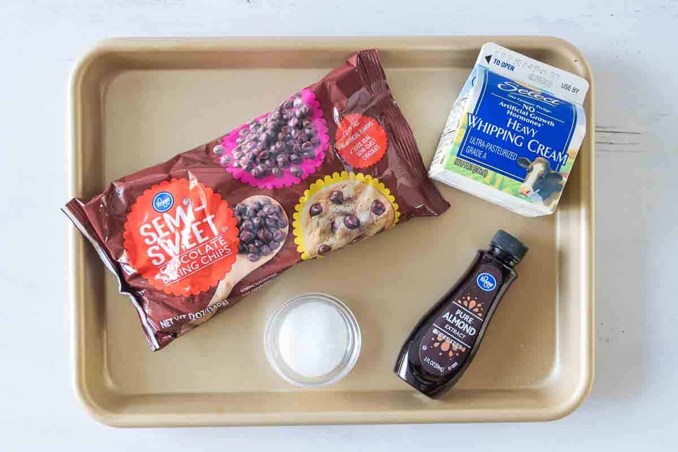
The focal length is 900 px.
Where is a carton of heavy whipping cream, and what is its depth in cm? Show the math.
Location: (512, 132)
Endpoints: (489, 200), (537, 61)
Apparent span = √((537 − 489)² + (200 − 61)²) = 147 px
Real span ≈ 8.8 cm
Distance = focal length × real span ÷ apparent span = 900 × 8.8 ÷ 147 = 53.9 cm
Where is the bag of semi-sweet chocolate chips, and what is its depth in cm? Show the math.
Location: (259, 199)
Endpoints: (112, 269), (408, 126)
Apparent span = √((408 − 112)² + (269 − 126)²) = 329 px
Real span ≈ 20.1 cm
Distance = focal length × real span ÷ apparent span = 900 × 20.1 ÷ 329 = 55.0 cm
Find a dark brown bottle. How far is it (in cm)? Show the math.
Location: (459, 320)
Endpoints: (414, 387), (514, 237)
Apparent span = √((514 − 414)² + (387 − 237)²) = 180 px
Real span ≈ 11.2 cm
Distance = focal length × real span ÷ apparent span = 900 × 11.2 ÷ 180 = 56.0 cm
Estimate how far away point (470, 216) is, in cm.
58.2
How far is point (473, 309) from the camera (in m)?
0.559
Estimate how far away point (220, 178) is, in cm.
54.4
